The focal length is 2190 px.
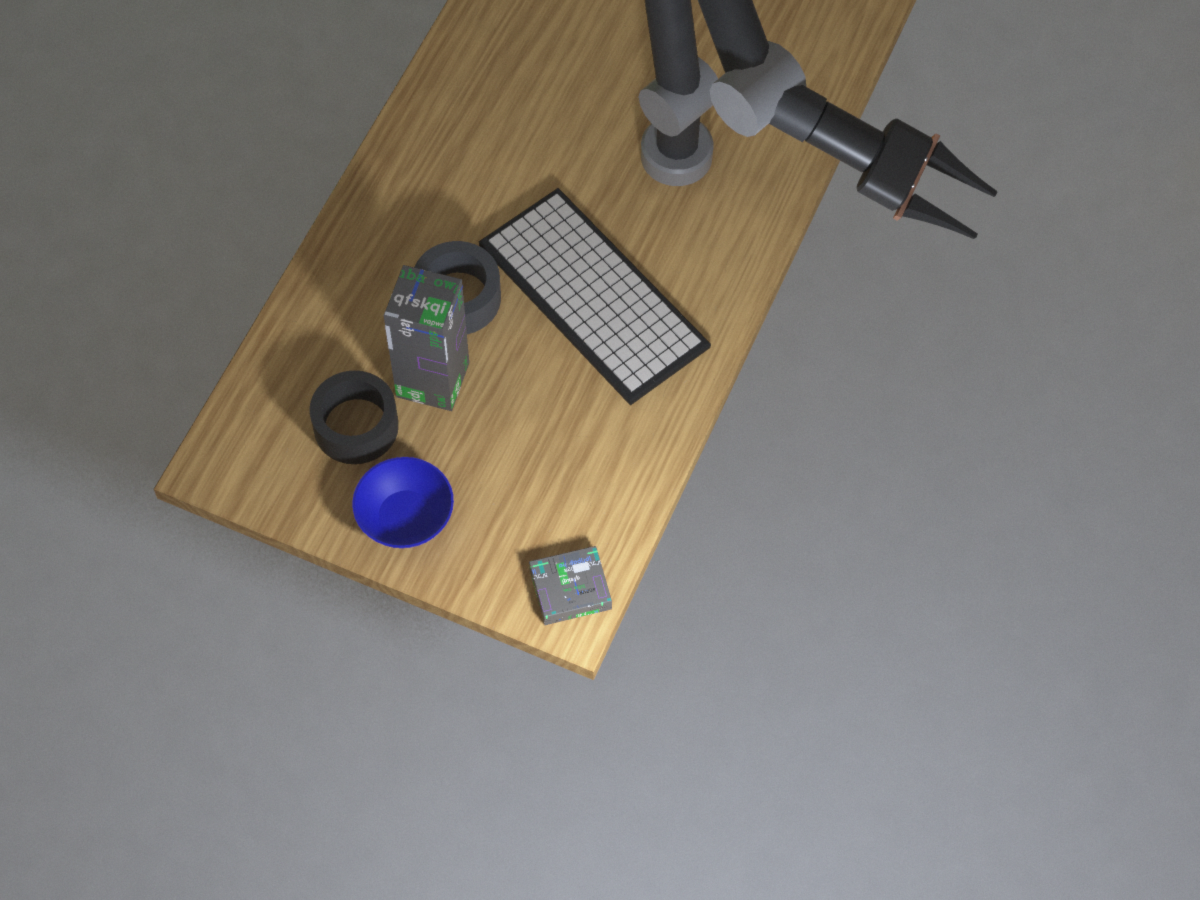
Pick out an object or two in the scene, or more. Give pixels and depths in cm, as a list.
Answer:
- keyboard [595,296]: 273.7 cm

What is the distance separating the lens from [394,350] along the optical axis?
8.460 feet

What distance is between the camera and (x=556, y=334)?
272.8 centimetres

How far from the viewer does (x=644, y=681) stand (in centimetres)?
324.6

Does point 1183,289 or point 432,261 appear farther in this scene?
point 1183,289

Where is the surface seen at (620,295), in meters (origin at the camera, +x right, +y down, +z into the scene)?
(0.026, -0.193, 2.737)

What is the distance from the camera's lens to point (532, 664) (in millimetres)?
3258

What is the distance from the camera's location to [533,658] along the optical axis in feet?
10.703

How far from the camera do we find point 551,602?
8.305ft

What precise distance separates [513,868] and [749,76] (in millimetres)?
1297

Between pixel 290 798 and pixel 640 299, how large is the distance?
95.2 centimetres

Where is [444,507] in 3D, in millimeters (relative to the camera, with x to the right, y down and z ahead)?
(-185, 68, 2594)

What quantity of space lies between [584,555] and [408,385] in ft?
1.007

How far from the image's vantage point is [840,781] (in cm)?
317.7

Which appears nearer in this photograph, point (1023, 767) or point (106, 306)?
point (1023, 767)

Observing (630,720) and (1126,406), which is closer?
(630,720)

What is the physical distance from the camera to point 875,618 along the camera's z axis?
3296 mm

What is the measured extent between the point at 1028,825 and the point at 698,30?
4.017 ft
